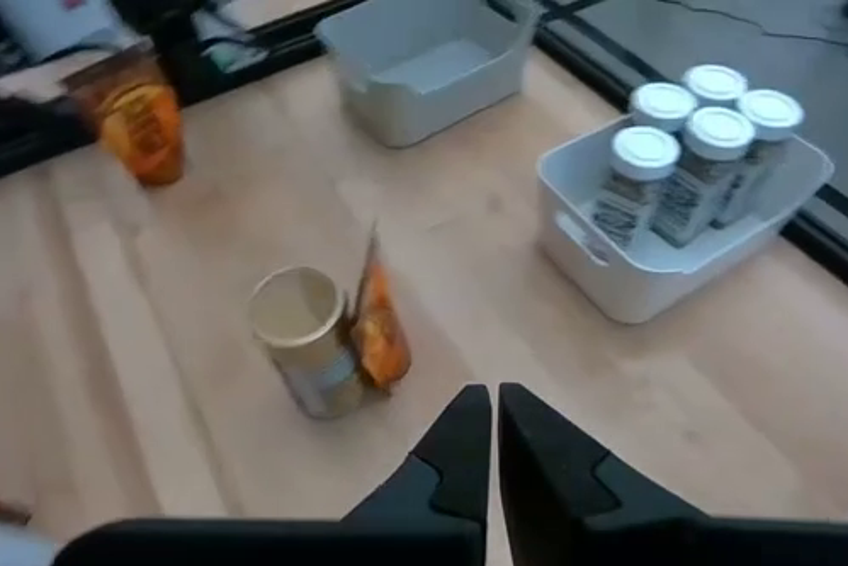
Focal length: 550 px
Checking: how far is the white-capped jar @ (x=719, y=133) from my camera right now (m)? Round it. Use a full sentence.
The z-distance from the camera to the white-capped jar @ (x=719, y=133) is 0.39m.
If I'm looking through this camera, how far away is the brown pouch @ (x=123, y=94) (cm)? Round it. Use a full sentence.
Seen from the camera, the brown pouch @ (x=123, y=94) lies at a depth of 47cm.
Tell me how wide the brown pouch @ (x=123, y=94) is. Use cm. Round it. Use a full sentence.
Edge to edge, the brown pouch @ (x=123, y=94) spans 8cm.
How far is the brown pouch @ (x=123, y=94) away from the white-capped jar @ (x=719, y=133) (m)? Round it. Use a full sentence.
Taking depth into account, the brown pouch @ (x=123, y=94) and the white-capped jar @ (x=719, y=133) are 0.48m apart.
